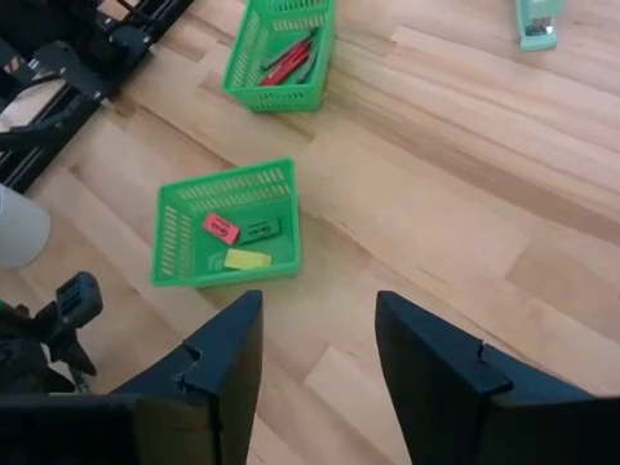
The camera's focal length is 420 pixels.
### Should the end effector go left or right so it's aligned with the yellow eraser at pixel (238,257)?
left

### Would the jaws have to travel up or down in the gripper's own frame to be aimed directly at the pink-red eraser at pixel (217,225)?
down

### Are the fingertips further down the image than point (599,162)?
yes

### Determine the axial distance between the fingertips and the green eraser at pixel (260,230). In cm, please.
about 33.0cm

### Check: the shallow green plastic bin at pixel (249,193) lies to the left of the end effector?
yes

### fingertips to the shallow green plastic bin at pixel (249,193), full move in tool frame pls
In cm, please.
left 4.7cm; down 6.1cm; forward 34.5cm

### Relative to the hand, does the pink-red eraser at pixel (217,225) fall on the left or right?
left

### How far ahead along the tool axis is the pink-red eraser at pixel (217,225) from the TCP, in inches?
about 13.6in

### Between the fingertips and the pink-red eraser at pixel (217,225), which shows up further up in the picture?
the pink-red eraser at pixel (217,225)

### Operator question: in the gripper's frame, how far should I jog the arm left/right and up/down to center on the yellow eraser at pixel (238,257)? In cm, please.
left 5.8cm; down 12.3cm

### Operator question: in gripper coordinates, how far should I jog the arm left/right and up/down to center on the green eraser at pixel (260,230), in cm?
left 3.5cm; down 9.9cm

